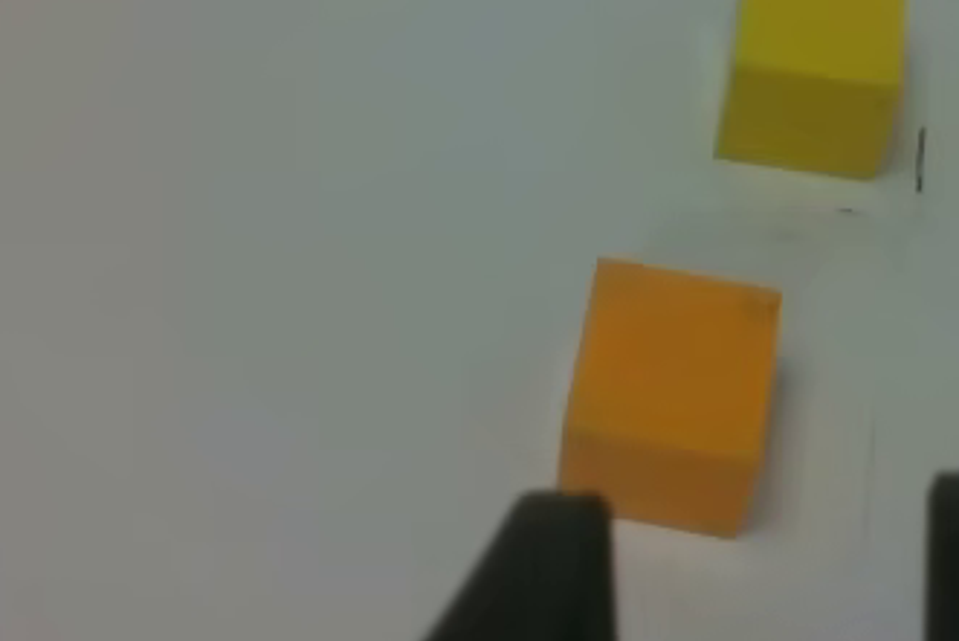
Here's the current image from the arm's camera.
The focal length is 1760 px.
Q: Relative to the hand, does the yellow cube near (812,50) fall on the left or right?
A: Looks like right.
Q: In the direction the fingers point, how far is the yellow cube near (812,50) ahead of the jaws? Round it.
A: 29 cm in the pointing direction.
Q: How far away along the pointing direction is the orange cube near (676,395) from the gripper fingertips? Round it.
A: 21 cm more.
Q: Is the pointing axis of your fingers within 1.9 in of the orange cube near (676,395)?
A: No.
